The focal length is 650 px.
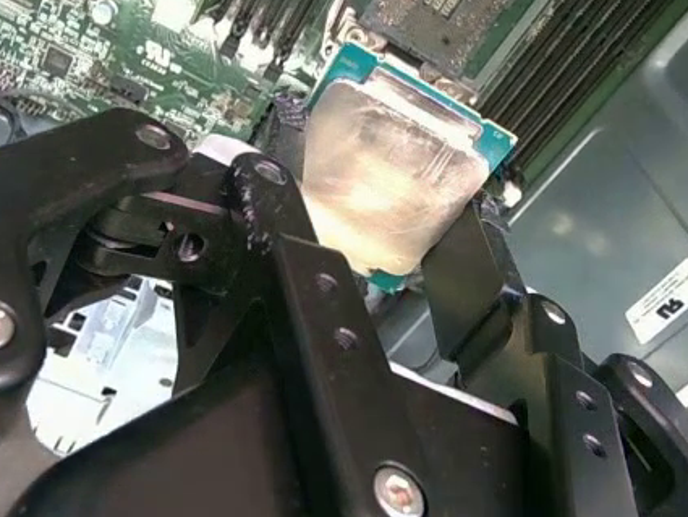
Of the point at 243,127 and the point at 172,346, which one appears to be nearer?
the point at 172,346

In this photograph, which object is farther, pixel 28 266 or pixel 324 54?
pixel 324 54

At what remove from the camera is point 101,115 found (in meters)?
0.100

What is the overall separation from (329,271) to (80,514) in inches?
1.79

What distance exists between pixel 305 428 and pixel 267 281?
0.024m

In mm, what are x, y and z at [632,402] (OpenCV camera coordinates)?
(48, 24, 108)

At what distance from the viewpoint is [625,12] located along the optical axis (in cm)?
26.0

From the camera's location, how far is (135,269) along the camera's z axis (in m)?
0.101

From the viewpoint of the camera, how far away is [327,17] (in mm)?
264

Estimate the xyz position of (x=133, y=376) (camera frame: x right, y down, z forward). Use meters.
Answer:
(-0.092, 0.052, 0.284)

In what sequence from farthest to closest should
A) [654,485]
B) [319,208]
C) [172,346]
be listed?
1. [172,346]
2. [319,208]
3. [654,485]

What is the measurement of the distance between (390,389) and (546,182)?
254mm

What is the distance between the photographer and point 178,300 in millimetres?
108

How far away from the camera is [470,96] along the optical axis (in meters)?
0.283

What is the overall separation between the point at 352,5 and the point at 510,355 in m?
0.192

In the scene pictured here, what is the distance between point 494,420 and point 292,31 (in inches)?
8.46

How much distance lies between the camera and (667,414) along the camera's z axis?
0.107m

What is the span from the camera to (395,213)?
14.8cm

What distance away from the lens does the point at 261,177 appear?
0.110m

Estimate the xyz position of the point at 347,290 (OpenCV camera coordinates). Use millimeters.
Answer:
(0, 4, 88)

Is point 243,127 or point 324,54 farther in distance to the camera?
point 243,127

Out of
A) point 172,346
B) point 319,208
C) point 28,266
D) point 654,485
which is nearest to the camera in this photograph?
point 28,266
